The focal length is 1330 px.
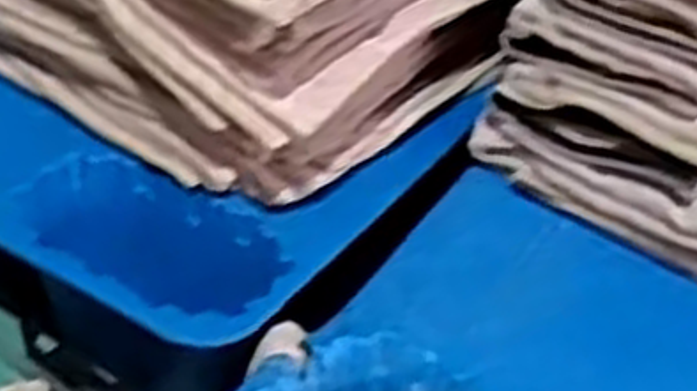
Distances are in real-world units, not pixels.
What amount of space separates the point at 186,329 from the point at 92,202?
18.7 centimetres

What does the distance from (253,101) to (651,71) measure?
0.993ft

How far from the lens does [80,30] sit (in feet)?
3.559

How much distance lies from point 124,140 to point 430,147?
25.9cm

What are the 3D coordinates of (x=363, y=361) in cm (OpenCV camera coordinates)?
(1.0, 12.2, 97.8)

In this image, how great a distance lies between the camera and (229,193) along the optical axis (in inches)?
42.14

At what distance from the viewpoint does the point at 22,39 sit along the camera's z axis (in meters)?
1.129

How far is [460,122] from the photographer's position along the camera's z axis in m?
1.151

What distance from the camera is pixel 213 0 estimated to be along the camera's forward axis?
95.5 cm

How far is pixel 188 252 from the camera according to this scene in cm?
106.2

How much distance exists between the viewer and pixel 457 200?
1098 millimetres

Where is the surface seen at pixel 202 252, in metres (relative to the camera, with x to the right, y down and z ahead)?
(-0.117, 0.046, 1.061)

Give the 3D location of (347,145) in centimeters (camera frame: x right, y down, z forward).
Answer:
(-0.1, -4.0, 107.4)

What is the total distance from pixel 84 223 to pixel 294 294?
20.2 centimetres

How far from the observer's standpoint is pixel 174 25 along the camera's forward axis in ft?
3.255

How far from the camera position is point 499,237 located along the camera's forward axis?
1.074 meters
